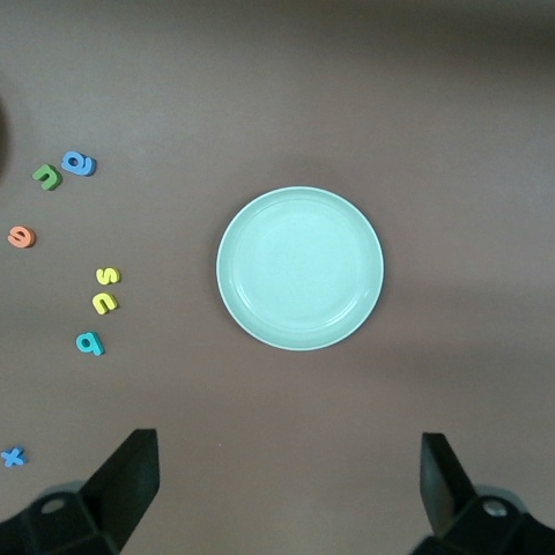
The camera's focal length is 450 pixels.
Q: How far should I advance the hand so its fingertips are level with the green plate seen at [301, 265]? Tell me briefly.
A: 16 inches.
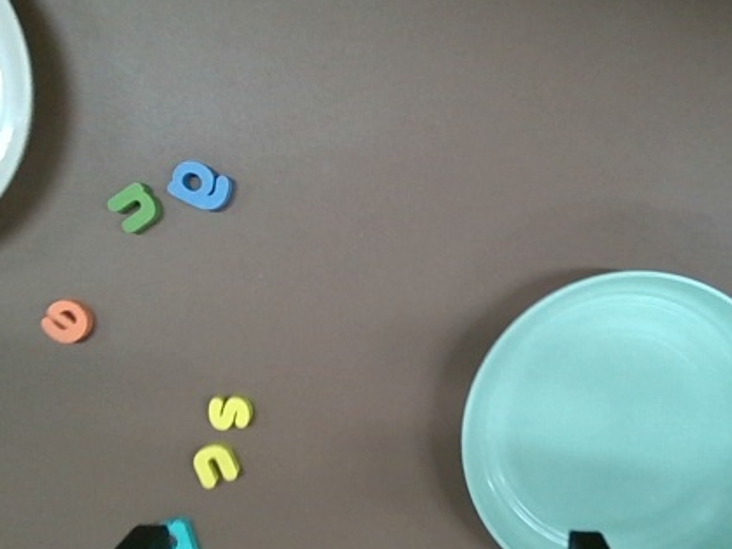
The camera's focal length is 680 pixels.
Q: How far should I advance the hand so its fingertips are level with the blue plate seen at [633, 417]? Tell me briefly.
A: 10 inches.
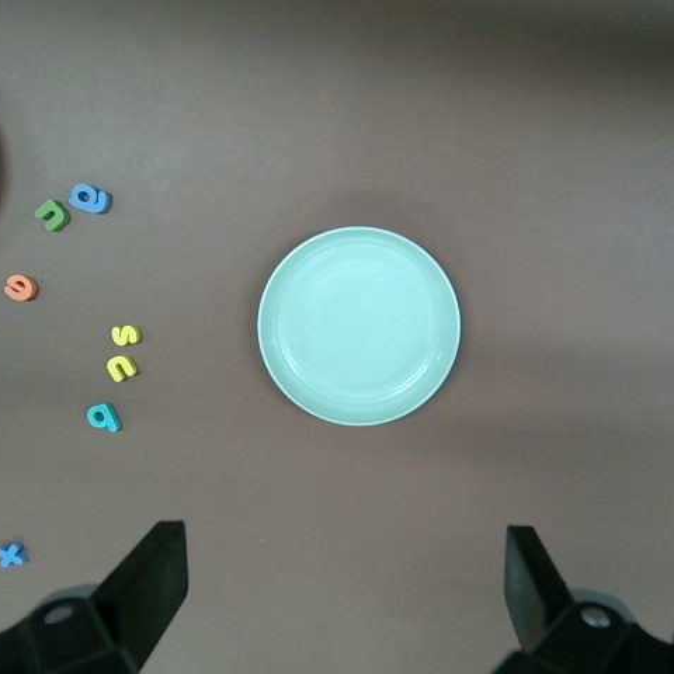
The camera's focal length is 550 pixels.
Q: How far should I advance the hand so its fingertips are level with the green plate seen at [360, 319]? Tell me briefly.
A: 16 inches.
